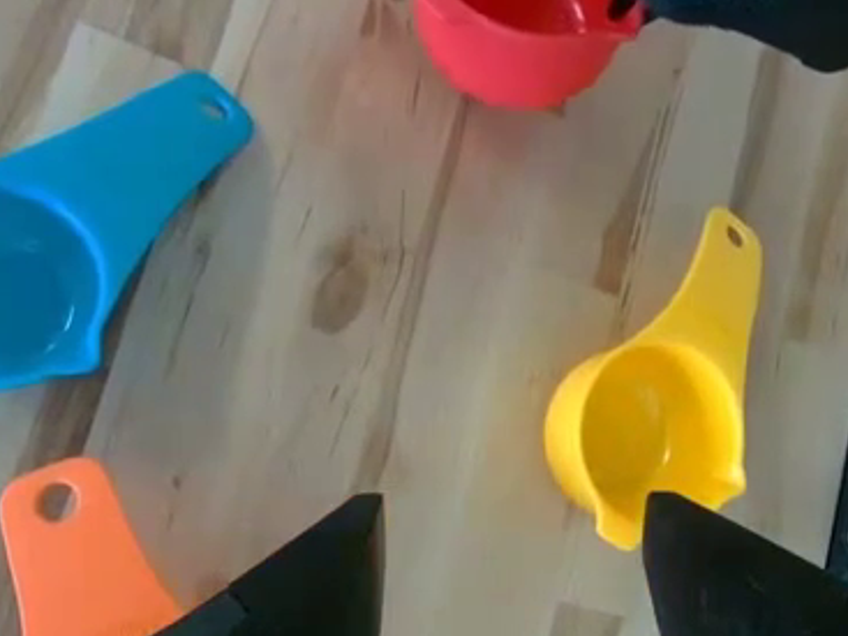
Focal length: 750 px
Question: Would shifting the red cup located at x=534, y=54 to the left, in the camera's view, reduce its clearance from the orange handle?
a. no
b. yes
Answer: b

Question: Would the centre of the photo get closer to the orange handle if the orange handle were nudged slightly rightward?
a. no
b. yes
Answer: b

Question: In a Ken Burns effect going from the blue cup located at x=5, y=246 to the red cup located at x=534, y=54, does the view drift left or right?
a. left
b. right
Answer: b

